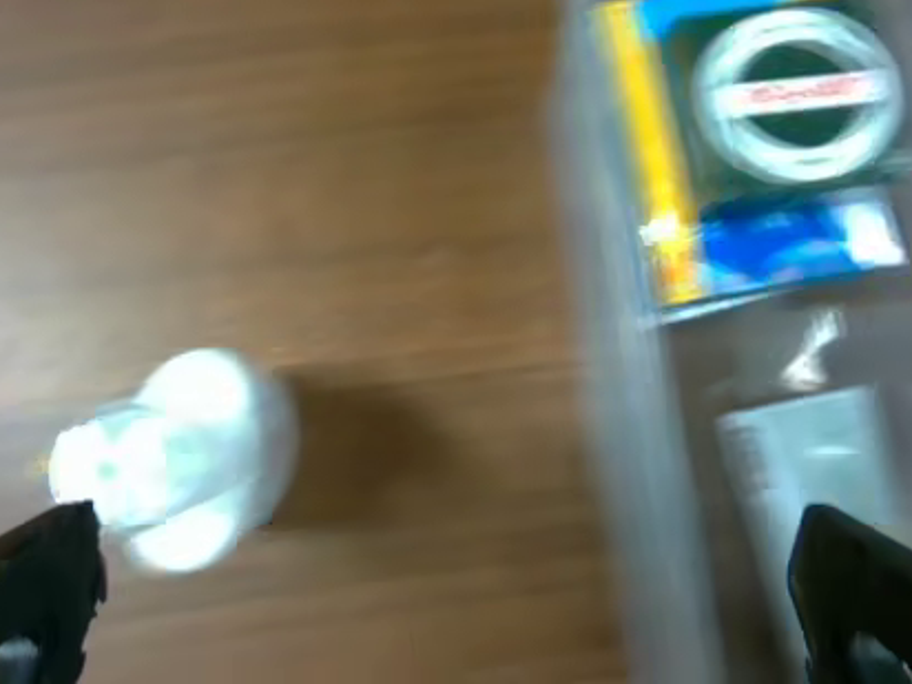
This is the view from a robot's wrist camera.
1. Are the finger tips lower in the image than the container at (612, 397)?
Yes.
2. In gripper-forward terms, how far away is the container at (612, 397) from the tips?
18.1 cm.
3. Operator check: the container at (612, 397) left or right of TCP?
The answer is right.
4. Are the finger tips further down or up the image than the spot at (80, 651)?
In the image, the finger tips appear further up.
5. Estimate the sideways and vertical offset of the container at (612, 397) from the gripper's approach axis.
Move the gripper 6.8 cm to the right and 10.2 cm down.
